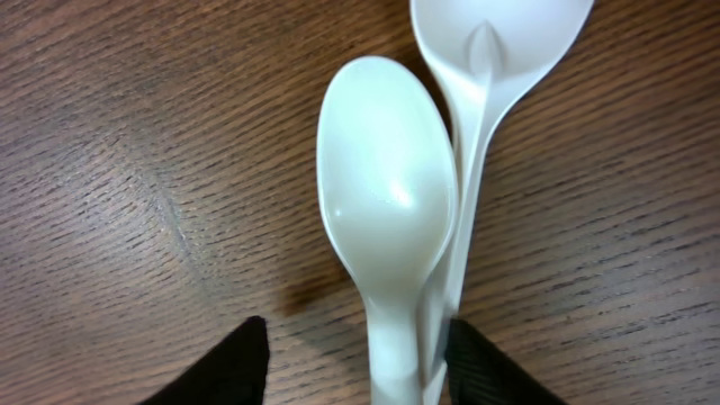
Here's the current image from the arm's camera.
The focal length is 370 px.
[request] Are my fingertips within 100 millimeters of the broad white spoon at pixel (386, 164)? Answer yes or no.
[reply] yes
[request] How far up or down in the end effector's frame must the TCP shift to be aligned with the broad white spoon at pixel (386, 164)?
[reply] up: 43 millimeters
